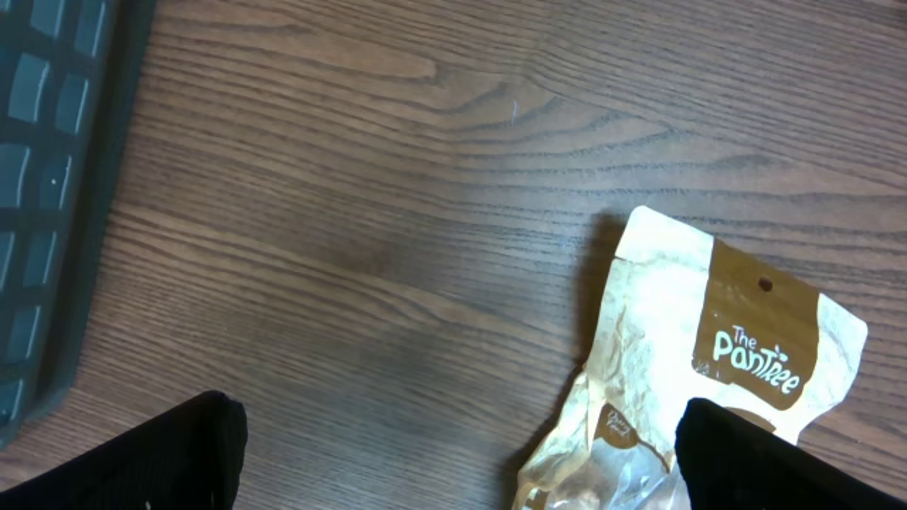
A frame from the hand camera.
How far are the tips of the gripper jaws from the dark grid at (x=36, y=220)? Measure in cm. Number only.
=> 21.9
How far are the tips of the gripper jaws from the packet at (x=719, y=332)? Measure in cm. Number only.
=> 16.1
